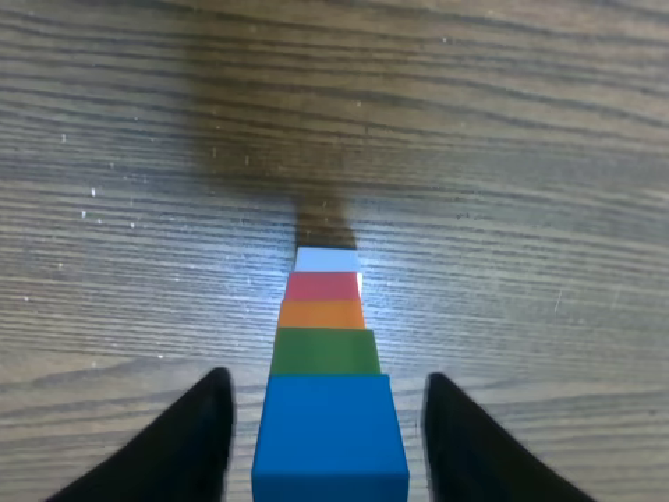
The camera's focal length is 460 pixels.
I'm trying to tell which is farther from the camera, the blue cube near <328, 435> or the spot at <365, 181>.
spot at <365, 181>
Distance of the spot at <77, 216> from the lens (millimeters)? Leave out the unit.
190
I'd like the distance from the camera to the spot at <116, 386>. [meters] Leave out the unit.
0.218
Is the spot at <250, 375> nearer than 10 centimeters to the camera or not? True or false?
False.
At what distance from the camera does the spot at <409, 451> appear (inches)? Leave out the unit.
9.2
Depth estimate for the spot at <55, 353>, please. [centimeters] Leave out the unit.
21.1
